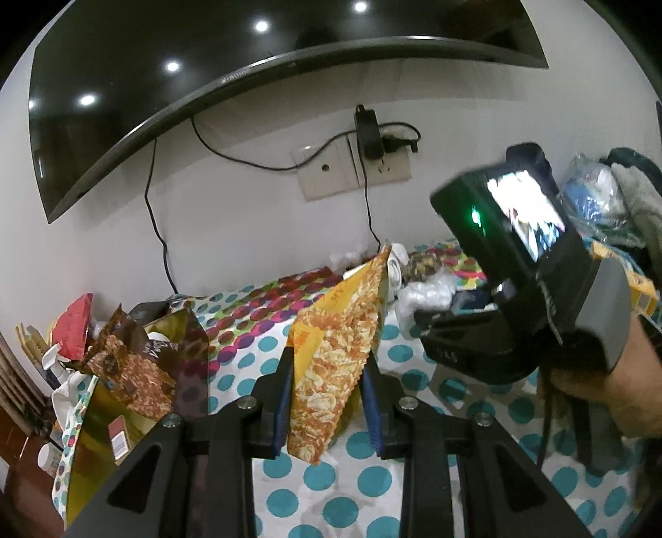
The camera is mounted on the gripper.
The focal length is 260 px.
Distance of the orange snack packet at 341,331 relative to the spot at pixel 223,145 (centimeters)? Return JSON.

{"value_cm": 37}

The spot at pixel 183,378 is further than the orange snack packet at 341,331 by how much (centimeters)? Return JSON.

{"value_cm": 10}

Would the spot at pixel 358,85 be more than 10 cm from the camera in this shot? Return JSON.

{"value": true}

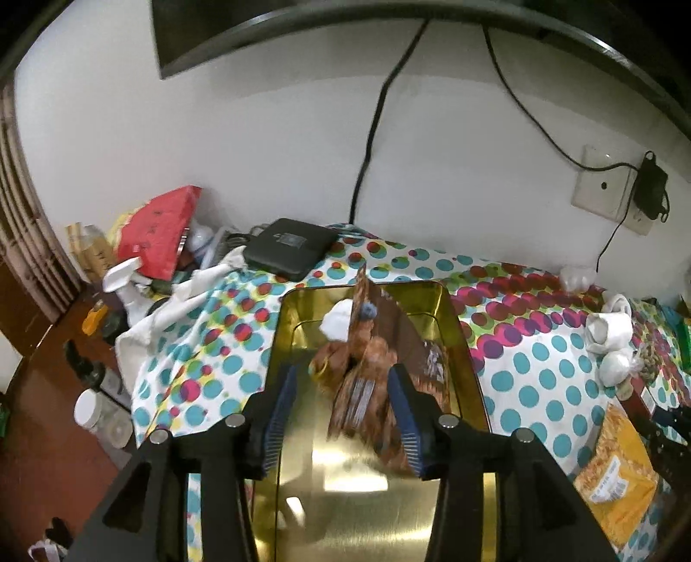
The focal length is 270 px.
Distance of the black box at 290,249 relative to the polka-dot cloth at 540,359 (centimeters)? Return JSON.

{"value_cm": 34}

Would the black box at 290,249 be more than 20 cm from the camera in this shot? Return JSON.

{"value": true}

